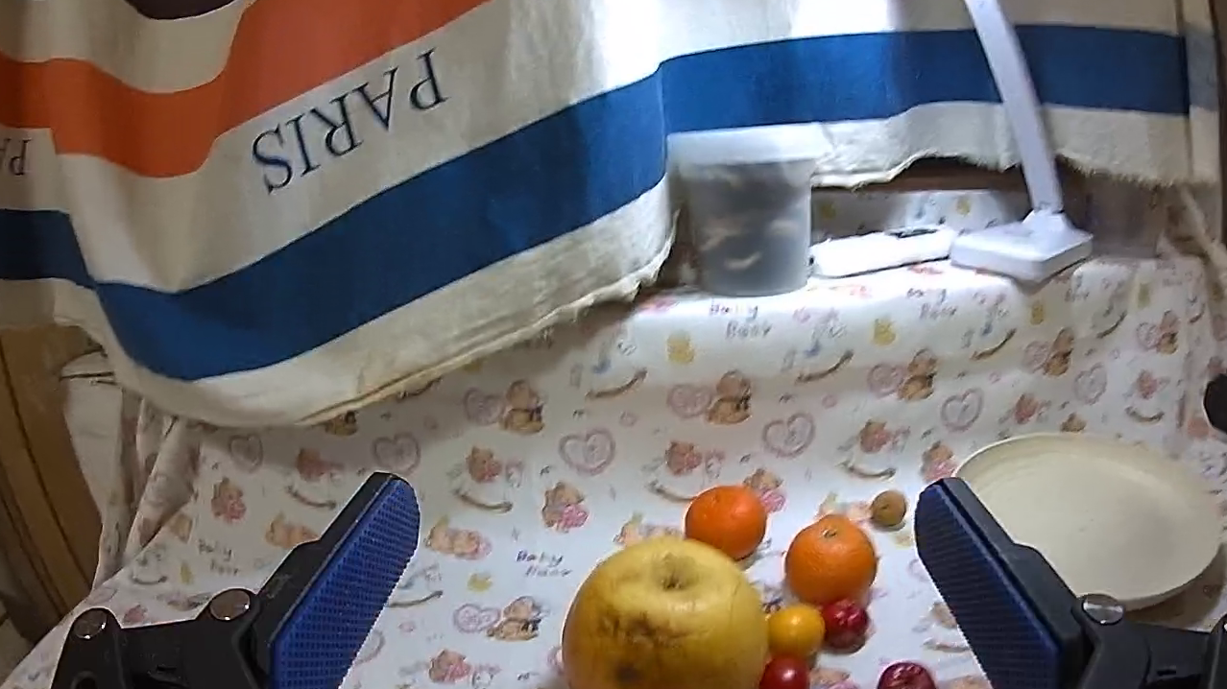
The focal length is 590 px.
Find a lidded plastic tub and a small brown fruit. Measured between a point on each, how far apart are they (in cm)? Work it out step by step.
Lidded plastic tub: pixel (748, 225), depth ≈ 36.3 cm
Small brown fruit: pixel (887, 508), depth ≈ 34.0 cm
Difference in the image plane ≈ 20.0 cm
Depth difference = 36.3 − 34.0 = 2.3 cm
Straight-line distance = √(difference in the image plane² + depth difference²) = √(20.0² + 2.3²) = 20.1 cm
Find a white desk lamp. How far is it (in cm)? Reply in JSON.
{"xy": [1022, 244], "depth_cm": 37.3}
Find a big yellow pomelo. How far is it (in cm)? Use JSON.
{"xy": [663, 639], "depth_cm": 19.1}
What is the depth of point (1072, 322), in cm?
37.4
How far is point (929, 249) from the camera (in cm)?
41.8
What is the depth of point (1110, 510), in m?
0.292
